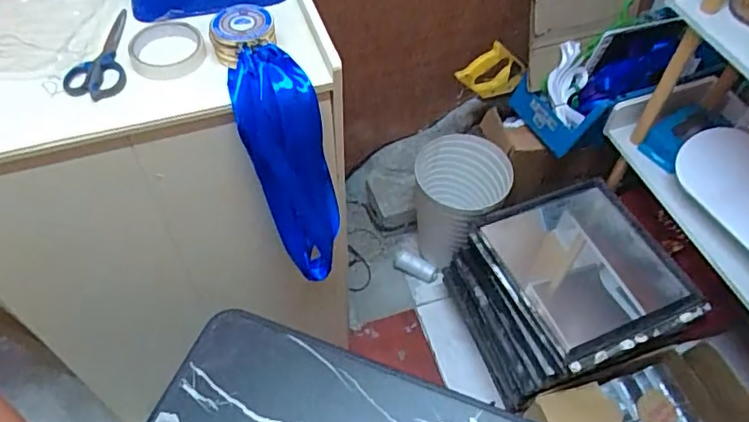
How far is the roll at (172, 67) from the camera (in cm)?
69.6
